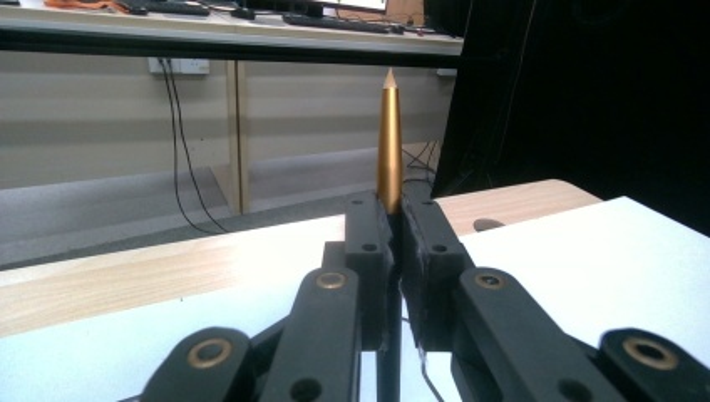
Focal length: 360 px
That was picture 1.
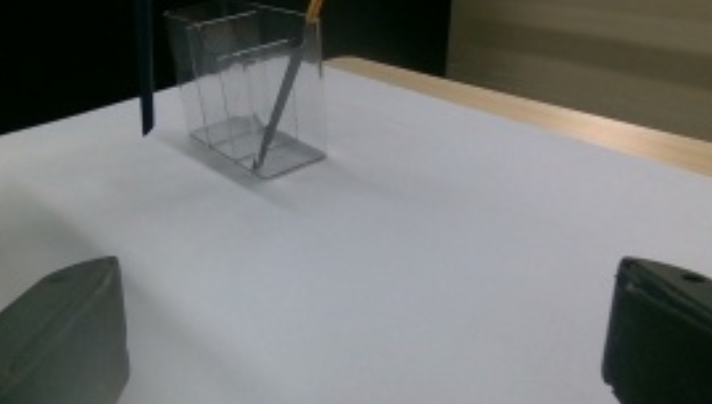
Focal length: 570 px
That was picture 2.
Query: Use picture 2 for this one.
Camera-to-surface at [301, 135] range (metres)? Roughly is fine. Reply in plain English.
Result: Seen from the camera, the surface at [301, 135] lies at a depth of 0.42 m.
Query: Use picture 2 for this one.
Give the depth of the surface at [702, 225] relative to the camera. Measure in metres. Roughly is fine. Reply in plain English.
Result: The scene depth at the surface at [702, 225] is 0.34 m.
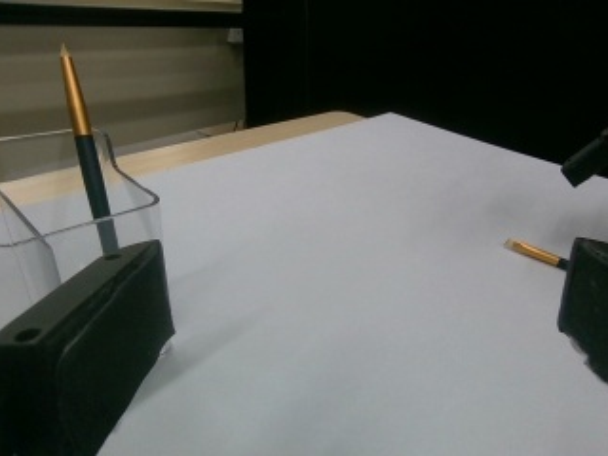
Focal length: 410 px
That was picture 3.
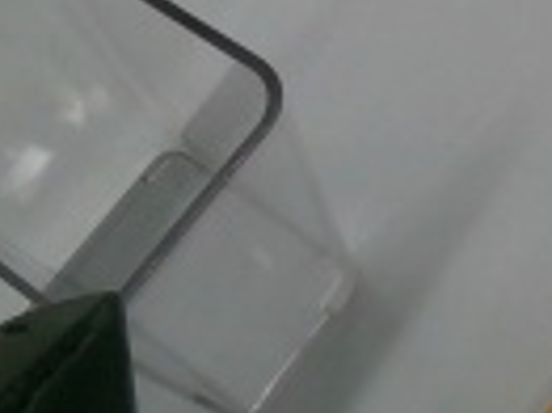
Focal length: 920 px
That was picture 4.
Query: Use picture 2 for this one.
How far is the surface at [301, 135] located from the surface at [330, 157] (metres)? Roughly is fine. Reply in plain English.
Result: The straight-line distance between the surface at [301, 135] and the surface at [330, 157] is 0.03 m.
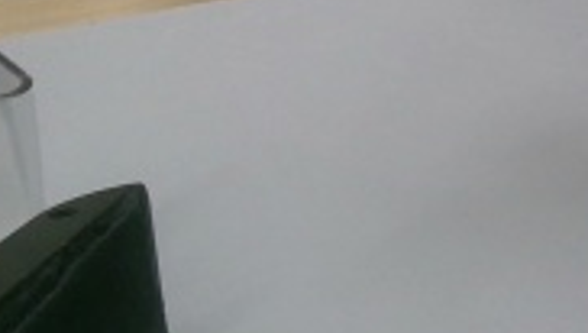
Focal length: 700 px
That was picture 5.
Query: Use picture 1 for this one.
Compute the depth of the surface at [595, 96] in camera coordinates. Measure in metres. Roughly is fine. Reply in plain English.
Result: Seen from the camera, the surface at [595, 96] lies at a depth of 1.23 m.
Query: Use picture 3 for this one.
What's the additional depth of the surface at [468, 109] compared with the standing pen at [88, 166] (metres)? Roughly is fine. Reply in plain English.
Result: Relative to the camera, the surface at [468, 109] is deeper than the standing pen at [88, 166] by 1.04 m.
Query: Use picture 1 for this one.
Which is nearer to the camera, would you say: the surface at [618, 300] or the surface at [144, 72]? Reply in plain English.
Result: Of the two, the surface at [618, 300] and the surface at [144, 72], the one nearest the camera is the surface at [618, 300].
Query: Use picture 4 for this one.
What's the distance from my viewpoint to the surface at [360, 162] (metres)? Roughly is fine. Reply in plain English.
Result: The surface at [360, 162] appears at a camera distance of 0.22 m.
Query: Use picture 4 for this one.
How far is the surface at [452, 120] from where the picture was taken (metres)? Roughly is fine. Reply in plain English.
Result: The camera is separated from the surface at [452, 120] by 0.22 m.
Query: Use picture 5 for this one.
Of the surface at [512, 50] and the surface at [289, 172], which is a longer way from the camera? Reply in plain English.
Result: Depth comparison of the surface at [512, 50] and the surface at [289, 172]: the farther is the surface at [512, 50].
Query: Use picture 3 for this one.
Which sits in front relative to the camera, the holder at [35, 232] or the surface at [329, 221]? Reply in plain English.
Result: The holder at [35, 232] and the surface at [329, 221] differ in depth, and the closer of them is the holder at [35, 232].
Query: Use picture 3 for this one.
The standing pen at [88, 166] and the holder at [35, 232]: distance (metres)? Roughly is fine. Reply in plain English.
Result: The distance from the standing pen at [88, 166] to the holder at [35, 232] is 0.04 m.
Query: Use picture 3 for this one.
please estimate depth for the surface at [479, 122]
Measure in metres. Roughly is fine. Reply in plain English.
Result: Judging by eye, the surface at [479, 122] is 1.21 m from the camera.
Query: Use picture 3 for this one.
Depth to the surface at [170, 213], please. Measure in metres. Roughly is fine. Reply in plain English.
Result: From where the picture was taken, the surface at [170, 213] is about 0.33 m away.
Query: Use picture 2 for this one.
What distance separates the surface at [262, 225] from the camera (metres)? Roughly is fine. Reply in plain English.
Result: The camera is separated from the surface at [262, 225] by 0.36 m.
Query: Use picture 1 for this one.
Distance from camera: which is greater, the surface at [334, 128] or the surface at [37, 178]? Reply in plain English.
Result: Between the surface at [334, 128] and the surface at [37, 178], the one lying at greater depth is the surface at [334, 128].
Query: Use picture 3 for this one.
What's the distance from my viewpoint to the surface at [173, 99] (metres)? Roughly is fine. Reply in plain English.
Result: The surface at [173, 99] is at a depth of 1.71 m.
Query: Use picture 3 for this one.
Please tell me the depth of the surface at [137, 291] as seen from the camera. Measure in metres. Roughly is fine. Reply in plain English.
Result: Measured from the camera, the surface at [137, 291] is 0.08 m away.
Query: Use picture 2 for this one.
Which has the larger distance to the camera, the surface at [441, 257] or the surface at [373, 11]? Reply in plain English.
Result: Checking the surface at [441, 257] against the surface at [373, 11], the farther from the camera turns out to be the surface at [373, 11].
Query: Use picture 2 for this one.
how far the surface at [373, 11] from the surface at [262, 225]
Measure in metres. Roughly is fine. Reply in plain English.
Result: The surface at [373, 11] and the surface at [262, 225] sit about 0.97 m from each other.
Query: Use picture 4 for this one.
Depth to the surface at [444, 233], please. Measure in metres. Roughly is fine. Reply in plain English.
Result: The surface at [444, 233] sits 0.21 m from the camera.
